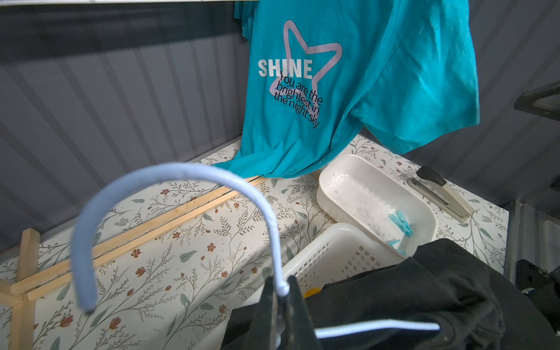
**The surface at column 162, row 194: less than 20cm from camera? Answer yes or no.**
no

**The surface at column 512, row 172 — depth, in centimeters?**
Somewhere near 52.6cm.

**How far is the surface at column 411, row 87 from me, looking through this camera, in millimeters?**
It's 261mm away.

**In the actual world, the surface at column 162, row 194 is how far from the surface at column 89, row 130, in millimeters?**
Estimated: 180mm.

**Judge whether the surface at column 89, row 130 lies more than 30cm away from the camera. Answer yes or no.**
yes

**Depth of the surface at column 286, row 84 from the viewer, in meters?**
It's roughly 0.443m from the lens.

